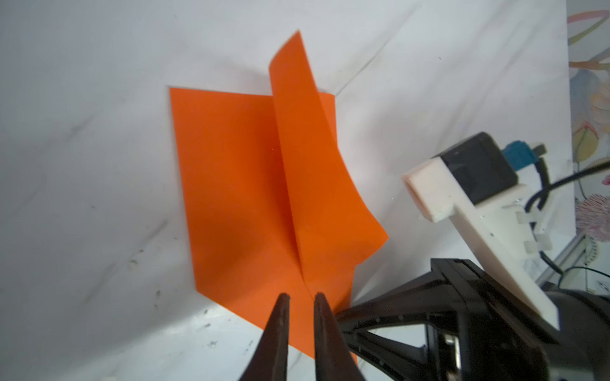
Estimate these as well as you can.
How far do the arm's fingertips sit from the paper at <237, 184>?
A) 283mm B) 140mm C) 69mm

C

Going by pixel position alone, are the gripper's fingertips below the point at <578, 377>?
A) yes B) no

B

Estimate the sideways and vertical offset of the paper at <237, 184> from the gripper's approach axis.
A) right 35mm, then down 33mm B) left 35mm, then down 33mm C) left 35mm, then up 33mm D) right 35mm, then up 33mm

C

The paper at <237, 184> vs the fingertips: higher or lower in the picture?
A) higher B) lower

A

